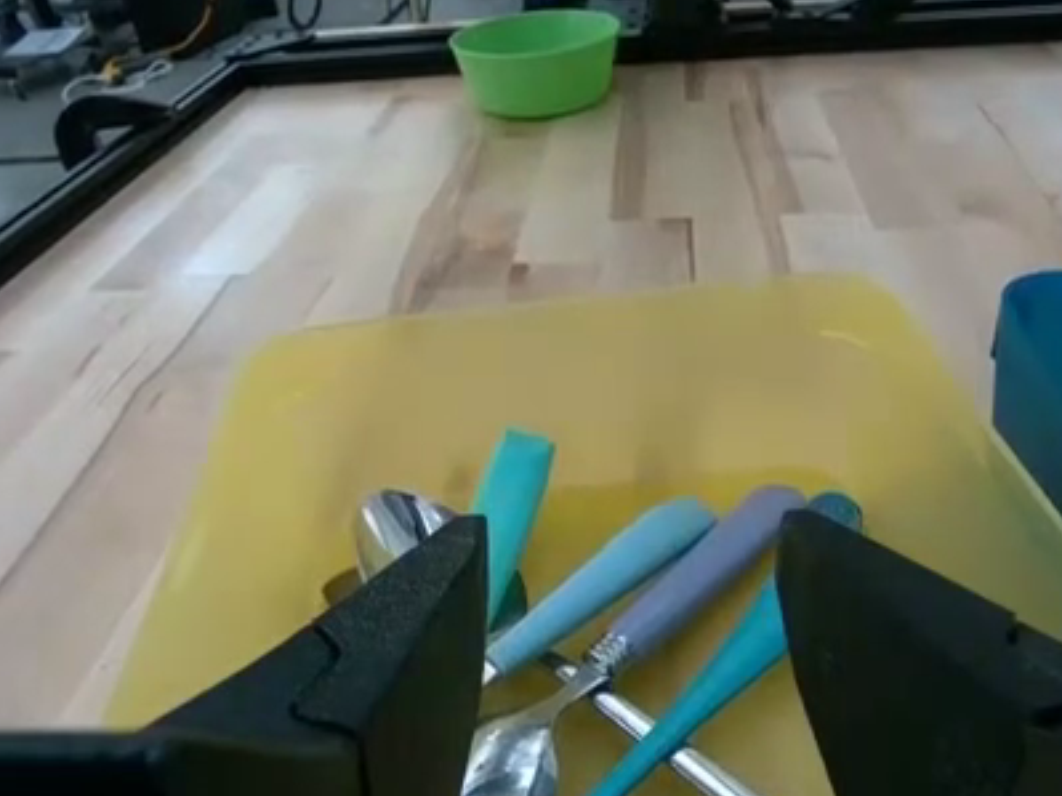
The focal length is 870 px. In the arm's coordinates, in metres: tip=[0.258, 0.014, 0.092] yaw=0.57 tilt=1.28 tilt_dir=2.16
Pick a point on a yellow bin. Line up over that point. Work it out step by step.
Yellow bin: at (576, 376)
Spot straight below the gripper: below the image
Gap right in the image ≈ -0.011 m
Gap up in the image ≈ 0.134 m
Image right, in the arm's axes = (cos(yaw), sin(yaw)) = (cos(0.57), sin(0.57)) = (0.842, 0.540)
Image up, in the arm's axes = (-sin(yaw), cos(yaw)) = (-0.540, 0.842)
Move = gap right · image right + gap up · image up = -0.011 · (0.842, 0.540) + 0.134 · (-0.540, 0.842) = (-0.082, 0.107) m
New position = tip + move = (0.258, 0.014) + (-0.082, 0.107) = (0.176, 0.121) m
Length of the move = √((-0.082)² + 0.107²) = 0.135 m
Lined up already (within 0.02 m)? 0.135 ≥ 0.02, so no
